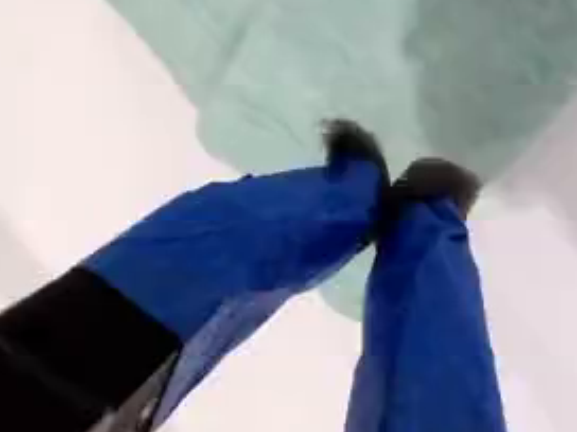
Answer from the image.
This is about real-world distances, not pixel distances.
Tell me how far it is between the spot at pixel (208, 100) and the spot at pixel (255, 28). Reply in plain English.
Answer: Estimated: 3.3cm.
Tell me how far into the scene the spot at pixel (565, 159) sits, measured from the camera. Reply in plain English.
Answer: Around 25.0cm.
Distance from camera: which is greater, the spot at pixel (208, 100) or the spot at pixel (9, 178)? Reply in plain English.
Answer: The farther one is the spot at pixel (9, 178).
the depth at the spot at pixel (217, 422)? Reply in plain English.
Answer: Its depth is about 35.2cm.
Need depth of the spot at pixel (304, 134) from the camera. Reply in plain English.
Answer: About 28.7cm from the camera.
Camera-to-spot at pixel (255, 28) range? Reply in plain English.
Answer: Looks like 28.9cm.
